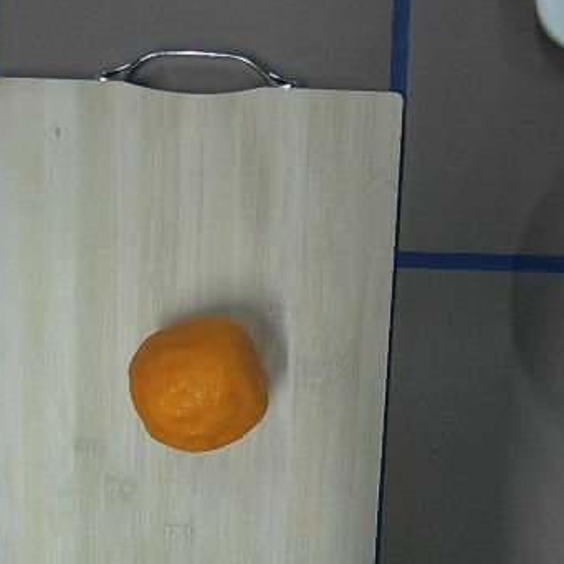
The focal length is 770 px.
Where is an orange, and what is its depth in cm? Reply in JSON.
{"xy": [195, 386], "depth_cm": 40.1}
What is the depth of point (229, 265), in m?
0.461
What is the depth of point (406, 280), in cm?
46.6
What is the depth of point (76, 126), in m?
0.452
